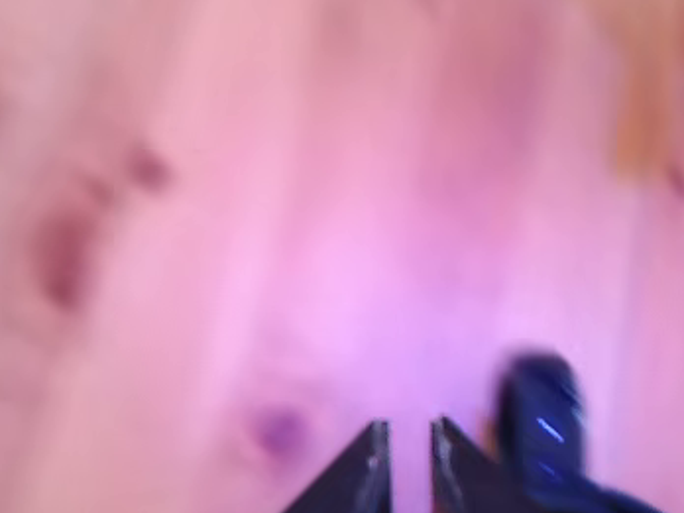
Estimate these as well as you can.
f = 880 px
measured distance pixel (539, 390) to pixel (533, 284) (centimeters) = 10
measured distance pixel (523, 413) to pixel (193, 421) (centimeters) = 13
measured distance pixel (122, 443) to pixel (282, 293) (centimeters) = 7
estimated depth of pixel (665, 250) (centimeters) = 30
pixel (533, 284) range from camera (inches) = 12
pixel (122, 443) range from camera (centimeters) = 29
